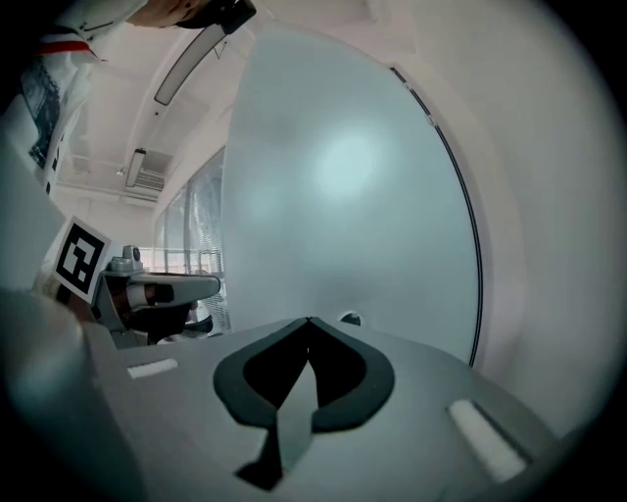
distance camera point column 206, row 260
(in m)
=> 1.16 metres.
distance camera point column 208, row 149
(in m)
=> 1.29 metres.
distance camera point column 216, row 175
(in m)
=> 1.15 metres.
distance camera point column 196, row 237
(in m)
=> 1.25 metres.
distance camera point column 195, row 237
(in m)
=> 1.26 metres.
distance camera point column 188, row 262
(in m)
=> 1.33 metres.
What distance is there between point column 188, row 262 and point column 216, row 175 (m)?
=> 0.96 metres.
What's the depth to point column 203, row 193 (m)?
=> 1.23 metres.
